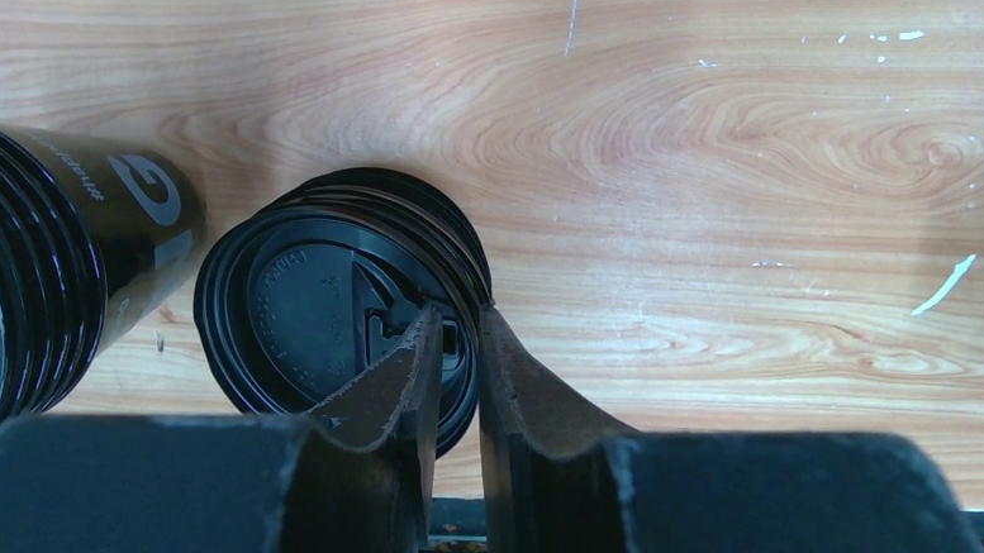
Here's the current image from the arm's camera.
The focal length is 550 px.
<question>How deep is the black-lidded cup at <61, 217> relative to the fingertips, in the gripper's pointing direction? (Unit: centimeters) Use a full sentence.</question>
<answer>In the pointing direction, the distance still to close between the jaws and the black-lidded cup at <61, 217> is 0.8 cm.</answer>
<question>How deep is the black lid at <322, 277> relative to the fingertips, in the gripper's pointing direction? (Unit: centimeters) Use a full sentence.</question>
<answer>In the pointing direction, the distance still to close between the jaws and the black lid at <322, 277> is 1.4 cm.</answer>
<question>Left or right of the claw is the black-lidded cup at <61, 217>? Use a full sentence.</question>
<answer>Compared with the jaws, the black-lidded cup at <61, 217> is off to the left.</answer>
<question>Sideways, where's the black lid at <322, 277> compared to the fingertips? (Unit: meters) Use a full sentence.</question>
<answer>Seen from the wrist camera, the black lid at <322, 277> is offset from the fingertips by 0.040 m to the left.</answer>
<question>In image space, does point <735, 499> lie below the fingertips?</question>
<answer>Yes.</answer>
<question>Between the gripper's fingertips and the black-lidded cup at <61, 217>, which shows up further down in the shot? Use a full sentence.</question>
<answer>The gripper's fingertips are further down in the shot.</answer>
